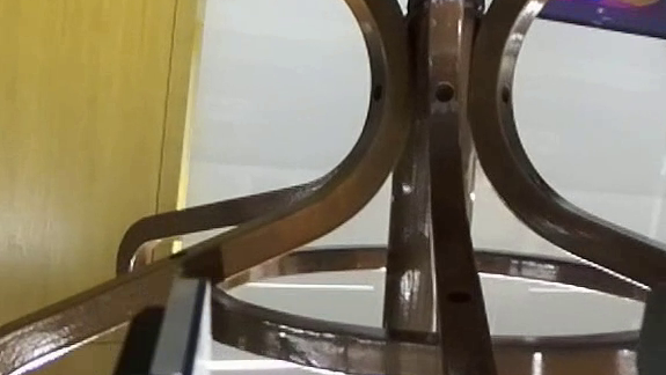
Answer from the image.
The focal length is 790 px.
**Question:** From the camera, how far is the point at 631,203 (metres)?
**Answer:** 3.306 m.

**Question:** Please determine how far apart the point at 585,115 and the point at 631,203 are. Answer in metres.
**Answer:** 0.445 m.

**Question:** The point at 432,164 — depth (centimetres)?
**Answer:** 38.0 cm.

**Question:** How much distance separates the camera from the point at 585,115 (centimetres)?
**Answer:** 314.3 cm.

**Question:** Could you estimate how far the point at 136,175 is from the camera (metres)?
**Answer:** 2.339 m.

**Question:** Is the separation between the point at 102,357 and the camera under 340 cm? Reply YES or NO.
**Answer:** YES.

